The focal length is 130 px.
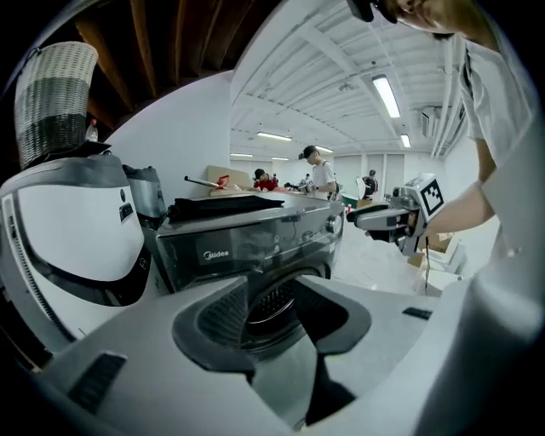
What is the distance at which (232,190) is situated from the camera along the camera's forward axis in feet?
3.37

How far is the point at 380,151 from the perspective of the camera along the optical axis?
416.6 cm

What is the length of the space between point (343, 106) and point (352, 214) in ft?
11.07

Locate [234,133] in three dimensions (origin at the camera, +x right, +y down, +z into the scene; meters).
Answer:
(-1.197, -2.705, 3.711)

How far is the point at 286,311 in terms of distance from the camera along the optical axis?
1.861ft

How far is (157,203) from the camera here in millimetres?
848

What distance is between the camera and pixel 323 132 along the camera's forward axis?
3730mm

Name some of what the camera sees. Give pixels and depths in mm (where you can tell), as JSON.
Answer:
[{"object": "black cloth", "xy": [226, 205], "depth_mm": 346}, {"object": "woven basket", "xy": [55, 94]}, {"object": "white appliance", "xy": [77, 231]}]

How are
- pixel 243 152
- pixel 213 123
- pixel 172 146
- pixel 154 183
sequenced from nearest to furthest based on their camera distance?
1. pixel 154 183
2. pixel 172 146
3. pixel 213 123
4. pixel 243 152

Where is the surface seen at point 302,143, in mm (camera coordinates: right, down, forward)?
(1346, -3083, 4983)

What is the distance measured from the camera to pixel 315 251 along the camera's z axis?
40.3cm

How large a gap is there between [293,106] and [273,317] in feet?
11.53

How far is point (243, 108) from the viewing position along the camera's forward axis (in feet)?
7.74

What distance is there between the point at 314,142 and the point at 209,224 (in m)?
6.00

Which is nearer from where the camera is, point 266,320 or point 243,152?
point 266,320

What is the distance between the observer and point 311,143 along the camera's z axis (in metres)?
5.04

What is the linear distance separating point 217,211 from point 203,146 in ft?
4.91
